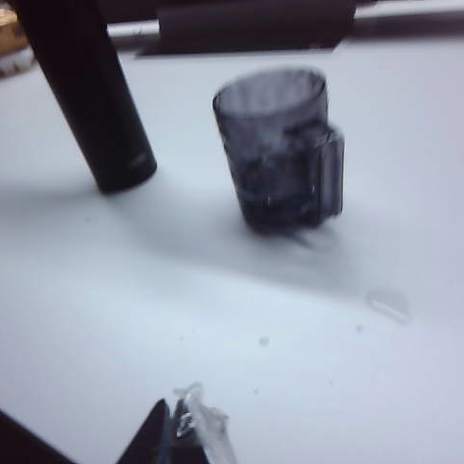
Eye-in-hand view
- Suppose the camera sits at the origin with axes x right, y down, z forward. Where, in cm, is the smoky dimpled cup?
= [4.5, -5.2, 28.2]
